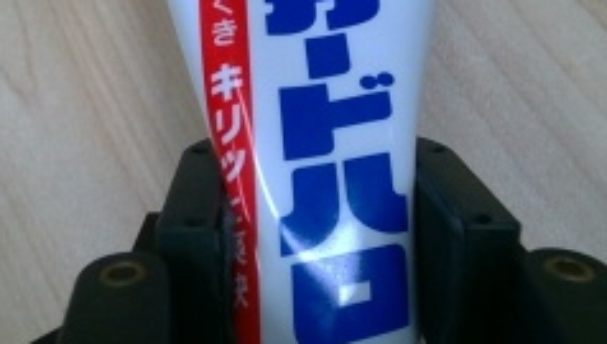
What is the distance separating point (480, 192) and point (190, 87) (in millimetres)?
68

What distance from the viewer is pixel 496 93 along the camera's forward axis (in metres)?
0.124

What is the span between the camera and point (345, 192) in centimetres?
7.9

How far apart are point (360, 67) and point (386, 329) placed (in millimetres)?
37

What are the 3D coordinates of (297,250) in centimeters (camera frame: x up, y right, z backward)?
(-1.1, -0.1, -7.7)

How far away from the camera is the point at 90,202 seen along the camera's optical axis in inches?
4.63

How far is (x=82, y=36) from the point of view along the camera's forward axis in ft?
0.395

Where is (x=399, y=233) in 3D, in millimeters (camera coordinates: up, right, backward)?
(-9, 13, -80)

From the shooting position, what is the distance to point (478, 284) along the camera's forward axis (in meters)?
0.074

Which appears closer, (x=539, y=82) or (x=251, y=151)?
(x=251, y=151)

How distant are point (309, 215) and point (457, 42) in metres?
0.067

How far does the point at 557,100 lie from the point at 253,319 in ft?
0.283

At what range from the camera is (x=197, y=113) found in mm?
121

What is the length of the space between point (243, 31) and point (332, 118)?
0.018m

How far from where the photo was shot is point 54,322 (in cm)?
11.5

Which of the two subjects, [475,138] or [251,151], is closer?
[251,151]

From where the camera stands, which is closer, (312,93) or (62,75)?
(312,93)

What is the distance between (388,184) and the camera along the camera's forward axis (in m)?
0.080

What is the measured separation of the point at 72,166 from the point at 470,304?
0.086 metres

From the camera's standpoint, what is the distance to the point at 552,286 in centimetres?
6.7

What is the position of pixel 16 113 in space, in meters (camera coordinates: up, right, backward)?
(0.013, -0.064, -0.118)
